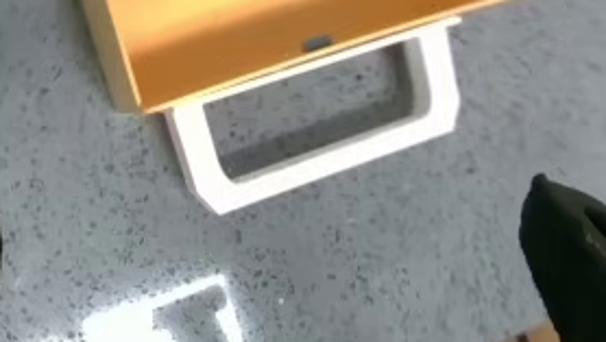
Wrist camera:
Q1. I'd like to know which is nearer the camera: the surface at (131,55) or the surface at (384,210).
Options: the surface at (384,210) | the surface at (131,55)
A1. the surface at (131,55)

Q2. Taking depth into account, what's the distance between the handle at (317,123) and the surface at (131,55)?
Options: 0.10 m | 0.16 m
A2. 0.10 m

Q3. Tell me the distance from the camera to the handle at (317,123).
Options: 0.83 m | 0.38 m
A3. 0.38 m

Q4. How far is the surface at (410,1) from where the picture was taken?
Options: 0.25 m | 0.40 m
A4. 0.40 m

